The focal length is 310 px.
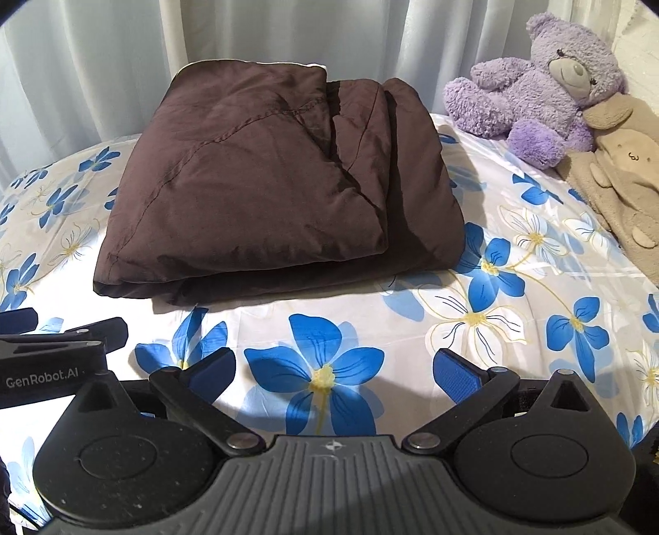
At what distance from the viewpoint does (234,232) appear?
0.197m

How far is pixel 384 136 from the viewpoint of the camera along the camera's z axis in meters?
0.270

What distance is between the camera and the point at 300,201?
0.663ft

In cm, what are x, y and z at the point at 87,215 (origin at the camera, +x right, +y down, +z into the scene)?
(-35.3, -9.9, 32.7)

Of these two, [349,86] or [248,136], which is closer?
[248,136]

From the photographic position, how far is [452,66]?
1.626 feet

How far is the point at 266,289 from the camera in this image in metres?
0.252

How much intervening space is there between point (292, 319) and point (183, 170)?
0.489 feet

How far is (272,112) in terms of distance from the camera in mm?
256

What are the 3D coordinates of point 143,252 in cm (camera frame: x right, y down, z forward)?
(-13.7, -2.3, 19.1)

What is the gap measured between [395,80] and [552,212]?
0.934 ft

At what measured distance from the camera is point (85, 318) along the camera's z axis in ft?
0.776

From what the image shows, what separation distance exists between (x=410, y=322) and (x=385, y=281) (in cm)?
4.5

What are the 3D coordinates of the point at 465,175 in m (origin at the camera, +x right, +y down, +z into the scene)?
(0.180, -0.148, 0.369)

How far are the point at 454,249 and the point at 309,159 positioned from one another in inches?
5.78

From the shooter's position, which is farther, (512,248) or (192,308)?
(512,248)

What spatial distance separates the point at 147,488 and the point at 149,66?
68.8 cm

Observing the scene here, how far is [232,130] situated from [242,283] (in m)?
0.133

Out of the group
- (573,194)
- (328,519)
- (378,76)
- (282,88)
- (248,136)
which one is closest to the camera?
(328,519)

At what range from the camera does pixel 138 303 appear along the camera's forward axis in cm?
24.9

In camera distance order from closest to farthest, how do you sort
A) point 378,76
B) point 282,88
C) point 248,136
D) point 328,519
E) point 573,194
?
point 328,519
point 248,136
point 282,88
point 573,194
point 378,76

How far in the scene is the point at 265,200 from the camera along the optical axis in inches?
7.86

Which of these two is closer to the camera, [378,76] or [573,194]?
[573,194]
